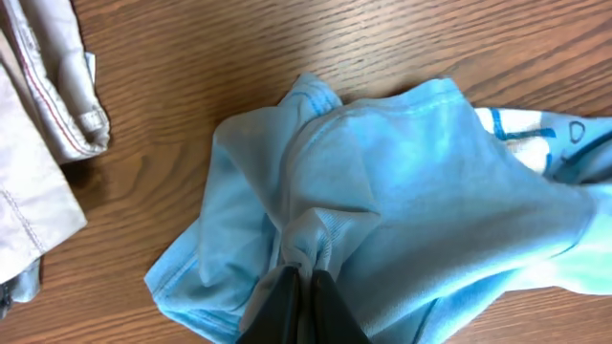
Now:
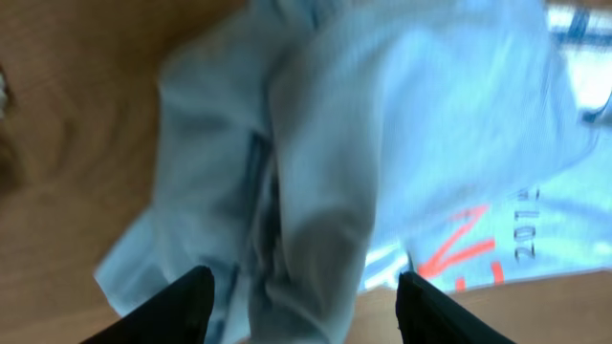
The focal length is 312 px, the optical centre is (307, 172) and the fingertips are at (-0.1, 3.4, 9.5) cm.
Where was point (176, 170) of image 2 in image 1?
[218, 194]
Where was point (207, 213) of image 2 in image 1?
[238, 226]
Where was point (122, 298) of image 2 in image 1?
[165, 295]
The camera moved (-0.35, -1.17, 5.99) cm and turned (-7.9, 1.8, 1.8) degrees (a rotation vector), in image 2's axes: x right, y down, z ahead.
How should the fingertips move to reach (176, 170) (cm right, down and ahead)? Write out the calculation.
In image 1: (218, 194)
Lens distortion: small
Without the rotation = (218, 194) rotated by (7.9, -1.8, -1.8) degrees = (207, 154)
Disparity in x = 207 - 176 = 31 px
Pixels from centre = 207 - 307 = -100 px
Depth = (focal length * move right - pixels from centre * move ahead) / disparity = (312 * (-0.35) - (-100) * 5.99) / 31 = (-109.2 - (-599)) / 31 = 489.8 / 31 = 15.8 cm
Right of the camera = (x - centre x) * depth / focal length = (176 - 307) * 15.8 / 312 = -6.6 cm
Down from the camera = (y - centre y) * depth / focal length = (170 - 172) * 15.8 / 312 = -0.1 cm
Offset = (right, down, depth) - fingertips = (-6.6, -0.1, 15.8) - (-0.1, 3.4, 9.5) = (-6.5, -3.5, 6.3) cm
Would closing now pinch that exact spot? no
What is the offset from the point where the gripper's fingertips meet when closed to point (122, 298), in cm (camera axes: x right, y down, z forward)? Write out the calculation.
In image 1: (165, 295)
Lens distortion: small
Without the rotation = (165, 295) rotated by (7.9, -1.8, -1.8) degrees = (163, 253)
Disparity in y = 253 - 298 = -45 px
Pixels from centre = 253 - 172 = 81 px
Depth = (focal length * move down - pixels from centre * move ahead) / disparity = (312 * (-1.17) - 81 * 5.99) / (-45) = (-365.04 - 485.19) / (-45) = -850.23 / (-45) = 18.9 cm
Right of the camera = (x - centre x) * depth / focal length = (122 - 307) * 18.9 / 312 = -11.2 cm
Down from the camera = (y - centre y) * depth / focal length = (298 - 172) * 18.9 / 312 = 7.6 cm
Offset = (right, down, depth) - fingertips = (-11.2, 7.6, 18.9) - (-0.1, 3.4, 9.5) = (-11.1, 4.2, 9.4) cm
Would closing now pinch that exact spot? no
